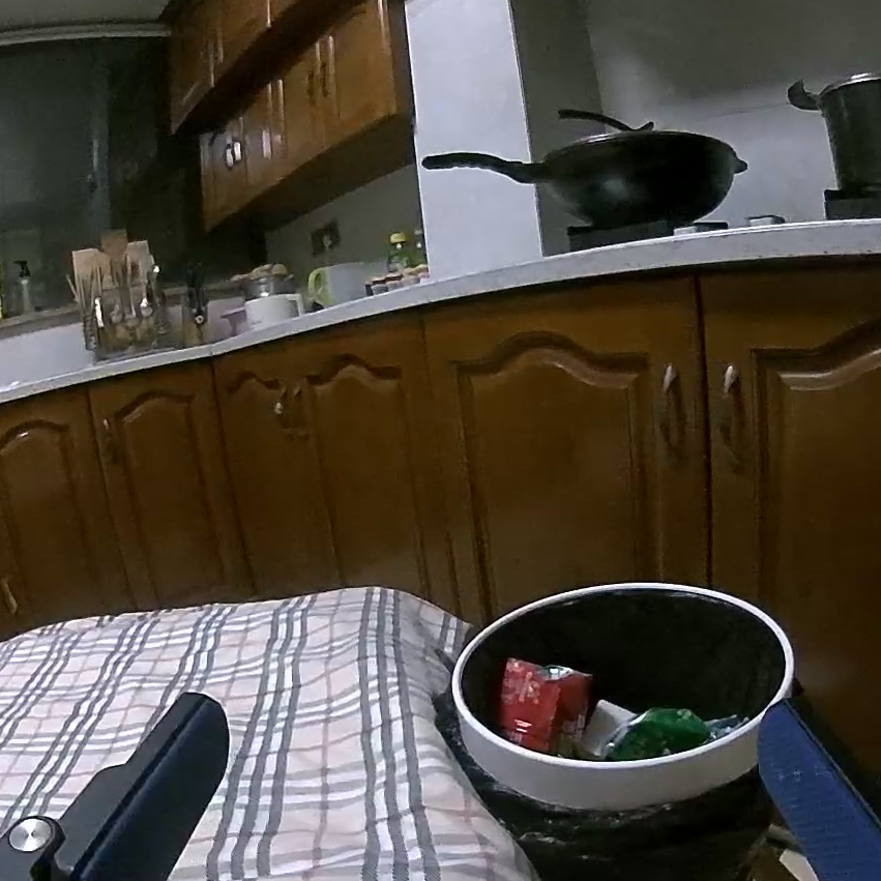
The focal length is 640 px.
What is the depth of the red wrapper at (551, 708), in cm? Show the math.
Real size ≈ 5.7 cm
Edges: (499, 700), (587, 715)
Size in the image = sqrt((587 - 499)^2 + (715 - 700)^2) = 89 px
Depth = focal length * real size / size in the image = 640 * 5.7 / 89 = 41.0 cm
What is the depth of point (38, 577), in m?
1.290
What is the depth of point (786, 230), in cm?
50.5
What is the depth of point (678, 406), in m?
0.682
